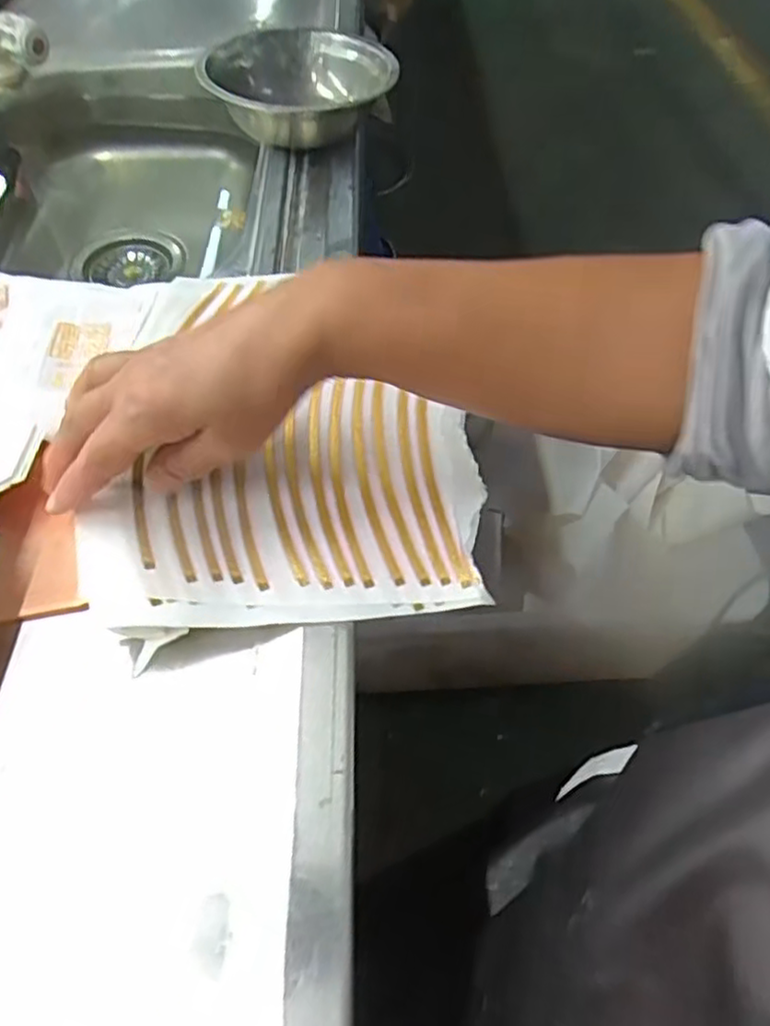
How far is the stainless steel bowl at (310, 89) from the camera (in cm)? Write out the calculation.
Opposite edges: (195, 73), (399, 73)
Actual size: about 18.0 cm
Size in pixels = 399 - 195 = 204 px
Focal length: about 700 px
Depth = focal length * actual size / size in pixels = 700 * 18.0 / 204 = 61.8 cm
